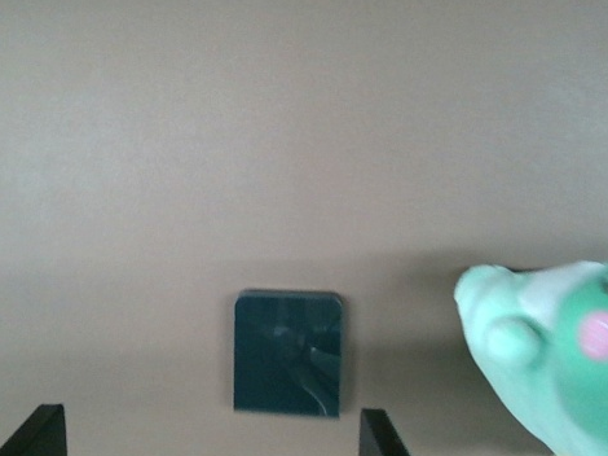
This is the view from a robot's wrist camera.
Before I do anything, I need to know how wide the small black phone is. I need it in mm. -> 74 mm
Which one is deeper in the image, the green plush toy or the small black phone? -> the small black phone
I need the actual distance from the small black phone at column 286, row 351 to the green plush toy at column 584, row 378, not the on-screen one. I need it in mm. -> 188 mm
